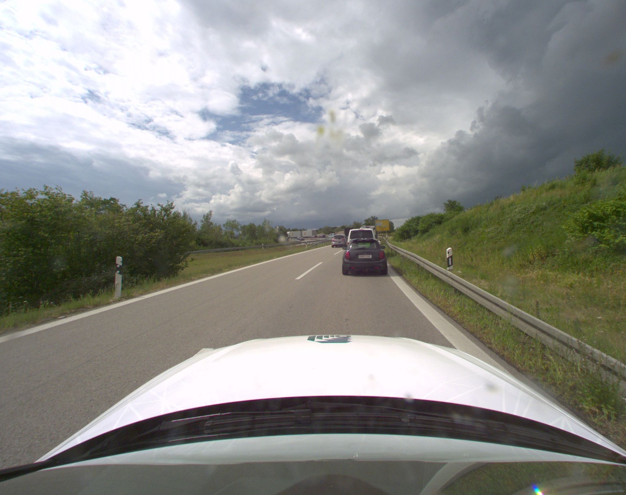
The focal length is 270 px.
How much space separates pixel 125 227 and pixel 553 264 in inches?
714

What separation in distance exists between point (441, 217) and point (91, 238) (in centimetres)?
4656

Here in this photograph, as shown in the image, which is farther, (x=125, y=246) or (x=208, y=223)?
(x=208, y=223)

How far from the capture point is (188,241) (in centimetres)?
1682

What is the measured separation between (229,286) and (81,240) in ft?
31.1

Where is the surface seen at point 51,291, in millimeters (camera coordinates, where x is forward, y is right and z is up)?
(10926, -10086, -1643)

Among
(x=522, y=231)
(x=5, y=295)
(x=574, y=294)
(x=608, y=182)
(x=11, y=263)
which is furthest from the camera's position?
(x=608, y=182)

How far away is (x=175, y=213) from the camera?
58.5 feet

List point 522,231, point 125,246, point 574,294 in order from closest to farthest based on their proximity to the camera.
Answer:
1. point 574,294
2. point 125,246
3. point 522,231

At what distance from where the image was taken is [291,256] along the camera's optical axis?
20966mm

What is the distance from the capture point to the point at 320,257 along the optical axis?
18897 millimetres

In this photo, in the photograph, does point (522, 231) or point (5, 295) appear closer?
point (5, 295)

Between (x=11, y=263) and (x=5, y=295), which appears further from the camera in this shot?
(x=11, y=263)

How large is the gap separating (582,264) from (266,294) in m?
10.5

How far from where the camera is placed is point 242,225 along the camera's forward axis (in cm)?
7414

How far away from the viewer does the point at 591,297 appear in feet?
17.0

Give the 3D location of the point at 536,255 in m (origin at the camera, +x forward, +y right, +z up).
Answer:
(10.82, 9.47, -0.35)

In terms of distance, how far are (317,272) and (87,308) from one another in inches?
285

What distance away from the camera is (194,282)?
380 inches

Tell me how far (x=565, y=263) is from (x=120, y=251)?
18.4m

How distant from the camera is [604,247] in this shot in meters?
8.57

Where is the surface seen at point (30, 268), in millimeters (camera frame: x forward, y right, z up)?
(10874, -10829, -758)

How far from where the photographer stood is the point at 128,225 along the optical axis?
1310 centimetres
